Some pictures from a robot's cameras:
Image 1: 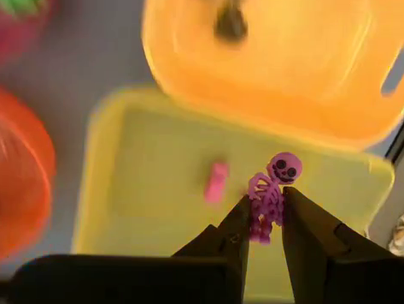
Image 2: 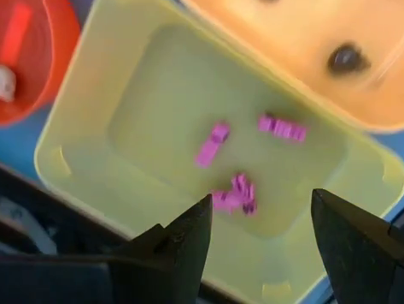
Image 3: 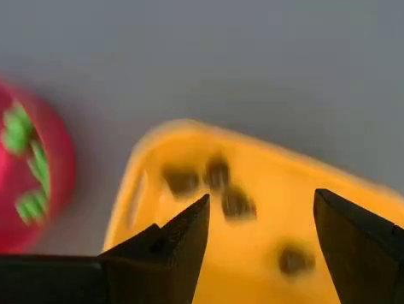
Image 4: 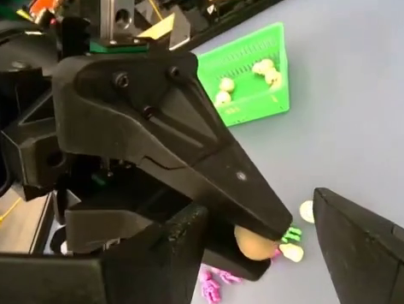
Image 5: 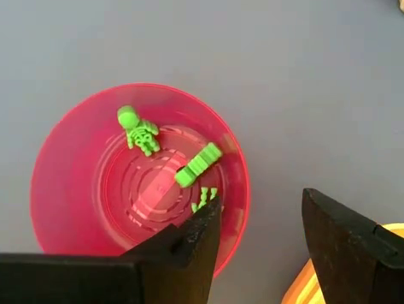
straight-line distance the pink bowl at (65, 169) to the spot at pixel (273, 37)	0.162 metres
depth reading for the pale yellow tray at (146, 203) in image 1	0.230 metres
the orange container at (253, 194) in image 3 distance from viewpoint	0.193 metres
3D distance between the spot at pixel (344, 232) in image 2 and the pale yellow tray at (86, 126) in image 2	0.181 metres
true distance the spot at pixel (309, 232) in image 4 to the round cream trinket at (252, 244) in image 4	0.202 metres
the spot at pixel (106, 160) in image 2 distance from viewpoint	0.221 metres
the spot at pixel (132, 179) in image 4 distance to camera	0.123 metres
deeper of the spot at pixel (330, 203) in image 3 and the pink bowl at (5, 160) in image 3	the pink bowl at (5, 160) in image 3
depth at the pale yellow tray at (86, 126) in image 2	0.203 metres
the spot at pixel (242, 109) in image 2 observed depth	0.205 metres
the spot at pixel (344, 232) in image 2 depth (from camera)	0.075 metres
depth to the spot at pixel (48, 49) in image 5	0.213 metres
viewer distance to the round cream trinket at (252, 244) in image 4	0.087 metres
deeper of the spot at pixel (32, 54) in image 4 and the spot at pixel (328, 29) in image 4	the spot at pixel (328, 29) in image 4
